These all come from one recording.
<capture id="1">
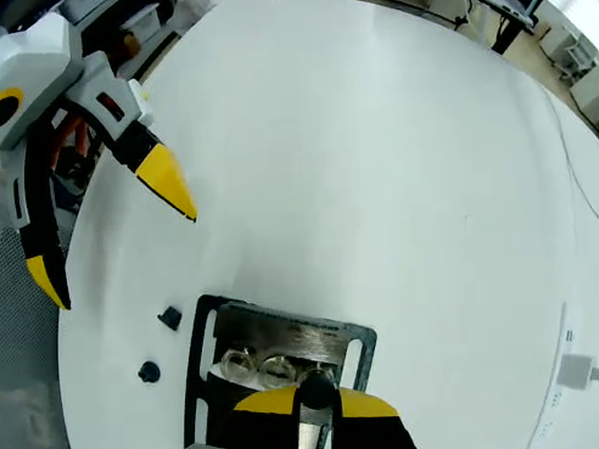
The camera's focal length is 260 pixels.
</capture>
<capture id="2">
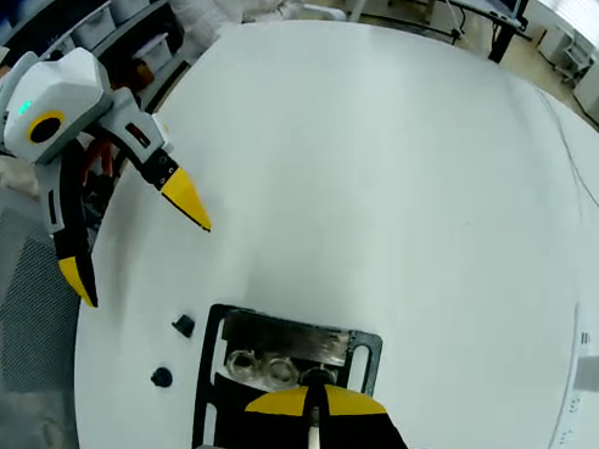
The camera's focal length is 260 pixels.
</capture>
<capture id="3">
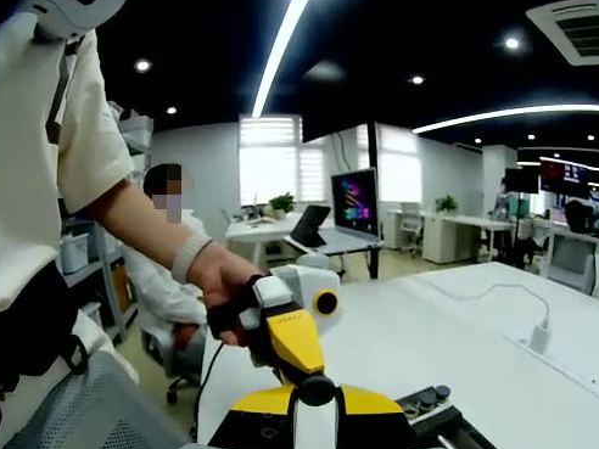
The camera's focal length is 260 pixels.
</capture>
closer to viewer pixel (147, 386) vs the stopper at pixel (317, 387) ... stopper at pixel (317, 387)
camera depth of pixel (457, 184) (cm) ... 492.0
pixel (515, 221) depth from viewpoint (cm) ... 294.9
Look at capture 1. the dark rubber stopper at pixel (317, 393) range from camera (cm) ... 10.4
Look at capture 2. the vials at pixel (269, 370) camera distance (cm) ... 12.9
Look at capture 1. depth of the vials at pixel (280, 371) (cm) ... 12.4
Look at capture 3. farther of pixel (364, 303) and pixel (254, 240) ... pixel (254, 240)
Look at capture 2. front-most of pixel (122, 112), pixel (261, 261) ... pixel (122, 112)
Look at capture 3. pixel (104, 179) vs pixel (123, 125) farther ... pixel (123, 125)
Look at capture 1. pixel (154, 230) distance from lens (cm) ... 19.8
